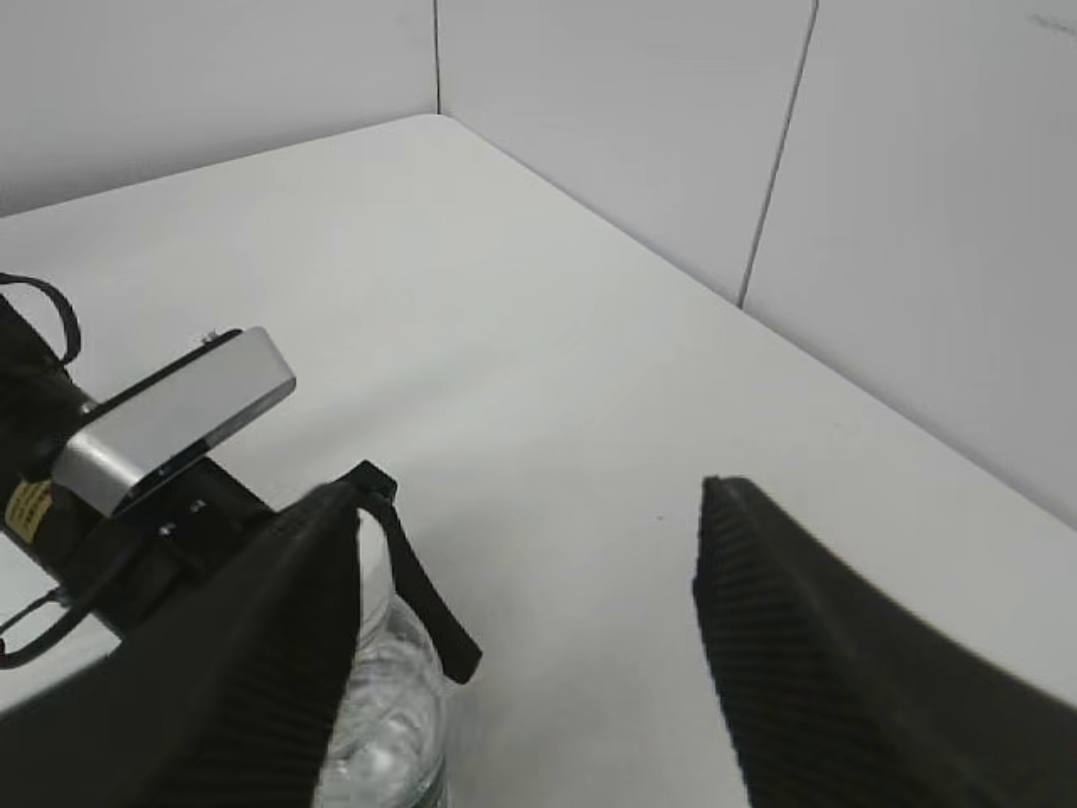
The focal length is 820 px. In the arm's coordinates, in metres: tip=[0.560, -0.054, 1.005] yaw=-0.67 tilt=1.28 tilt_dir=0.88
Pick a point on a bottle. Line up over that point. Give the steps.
Bottle: at (396, 709)
Spot straight below the gripper: below the picture
Error right in the picture ≈ -0.029 m
Error up in the picture ≈ 0.040 m
Picture right, in the arm's axes = (cos(yaw), sin(yaw)) = (cos(-0.67), sin(-0.67)) = (0.784, -0.621)
Picture up, in the arm's axes = (-sin(yaw), cos(yaw)) = (0.621, 0.784)
Move = error right × picture right + error up × picture up = -0.029 × (0.784, -0.621) + 0.040 × (0.621, 0.784) = (0.002, 0.049) m
Goal = tip + move = (0.560, -0.054) + (0.002, 0.049) = (0.562, -0.005) m
Distance to move = √(0.002² + 0.049²) = 0.049 m
Already lined up (within 0.02 m)? 0.049 ≥ 0.02, so no
